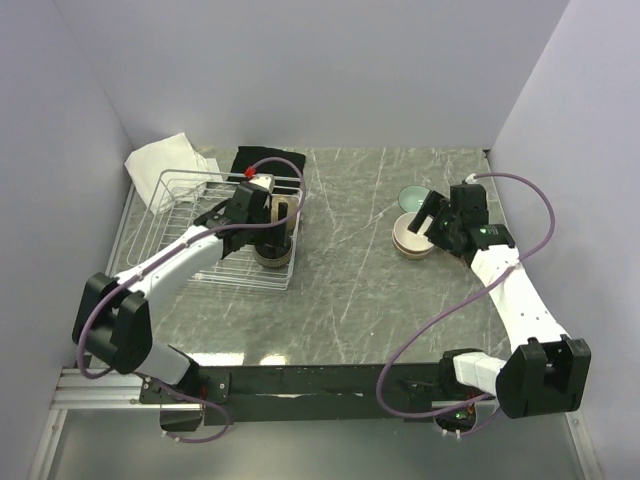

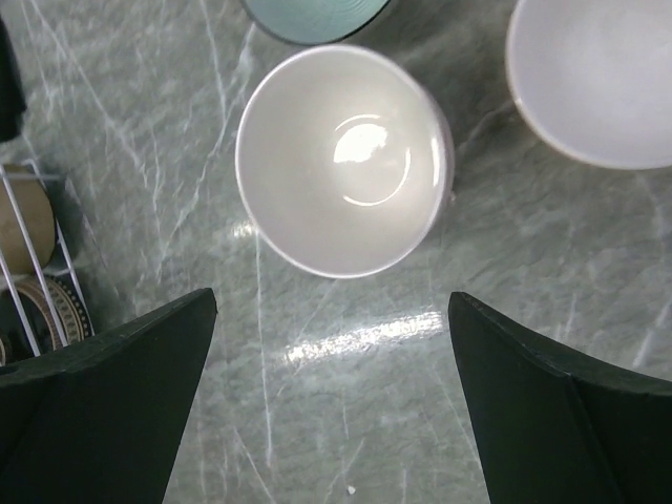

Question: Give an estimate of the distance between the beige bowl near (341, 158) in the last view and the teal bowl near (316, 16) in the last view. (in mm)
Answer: Looks like 87 millimeters.

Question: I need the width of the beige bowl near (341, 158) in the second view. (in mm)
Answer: My estimate is 114 millimeters.

